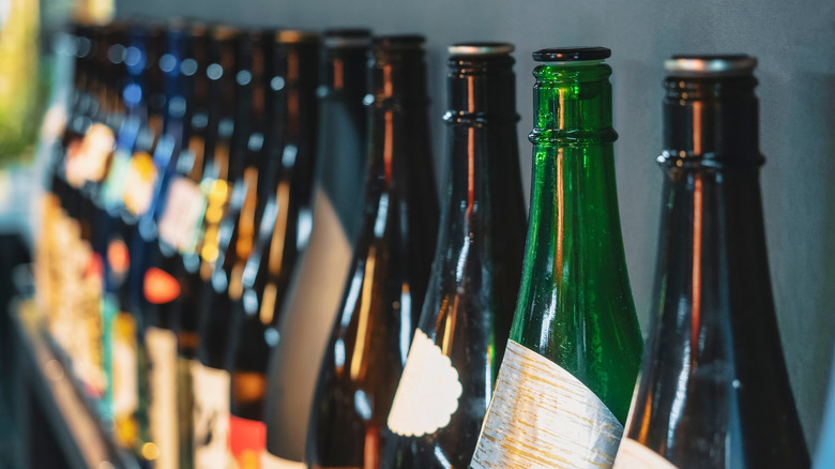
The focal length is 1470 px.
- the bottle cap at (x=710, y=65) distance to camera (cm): 51.0
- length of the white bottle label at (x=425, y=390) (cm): 4.6
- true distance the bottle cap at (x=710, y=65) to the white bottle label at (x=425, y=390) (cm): 25.4
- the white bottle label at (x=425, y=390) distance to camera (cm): 70.4
